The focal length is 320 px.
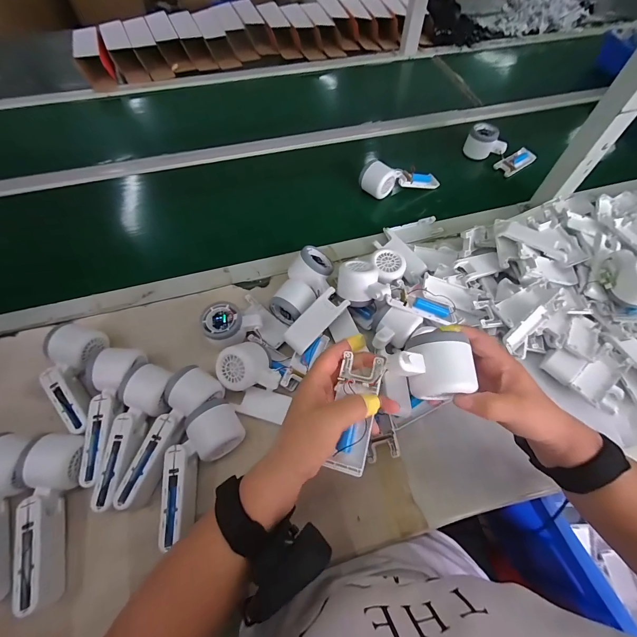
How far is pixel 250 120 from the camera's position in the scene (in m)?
0.95

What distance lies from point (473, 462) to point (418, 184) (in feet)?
1.63

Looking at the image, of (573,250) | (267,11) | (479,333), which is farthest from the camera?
(267,11)

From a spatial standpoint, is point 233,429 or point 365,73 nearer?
point 233,429

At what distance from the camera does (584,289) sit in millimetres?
478

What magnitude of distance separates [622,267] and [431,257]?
25.3 cm

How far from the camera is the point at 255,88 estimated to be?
35.24 inches

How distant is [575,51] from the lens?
98.8 centimetres

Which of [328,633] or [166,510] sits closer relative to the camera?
[328,633]

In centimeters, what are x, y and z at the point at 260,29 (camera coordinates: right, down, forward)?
(-15.9, -79.8, 87.2)

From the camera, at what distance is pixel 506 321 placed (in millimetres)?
432

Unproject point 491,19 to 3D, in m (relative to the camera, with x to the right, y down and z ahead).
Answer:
(0.545, -0.940, 0.996)

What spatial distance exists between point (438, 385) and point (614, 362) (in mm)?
342

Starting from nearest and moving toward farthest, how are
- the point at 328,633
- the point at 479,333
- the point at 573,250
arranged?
the point at 328,633
the point at 479,333
the point at 573,250

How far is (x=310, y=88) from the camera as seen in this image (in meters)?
0.94

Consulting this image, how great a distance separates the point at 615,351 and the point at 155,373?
0.64 meters

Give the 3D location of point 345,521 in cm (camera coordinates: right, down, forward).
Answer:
(3.1, 23.8, 37.1)

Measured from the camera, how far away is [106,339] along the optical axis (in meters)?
0.46

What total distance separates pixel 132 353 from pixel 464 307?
18.65 inches

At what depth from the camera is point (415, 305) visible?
1.468 ft

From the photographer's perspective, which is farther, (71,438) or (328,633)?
(71,438)

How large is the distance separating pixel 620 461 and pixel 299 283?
39.7 centimetres

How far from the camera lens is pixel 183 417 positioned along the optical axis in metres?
0.39
